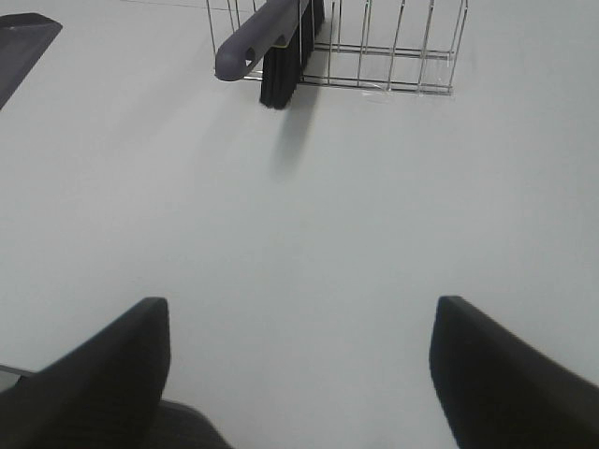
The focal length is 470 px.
Question: Please report the distance between the lens and the spot at pixel (177, 201). A rough figure will do.
Answer: The depth is 47 cm.

Question: Could you check if the spot at pixel (14, 140) is closer to the camera than 22 cm? (yes/no)
Answer: no

Question: Q: distance between the spot at pixel (264, 230) and the spot at pixel (177, 201)? A rough figure will do.
Answer: Estimated: 10 cm.

Question: Depth to the spot at pixel (188, 333), please. A rough figure will do.
Answer: The depth is 38 cm.

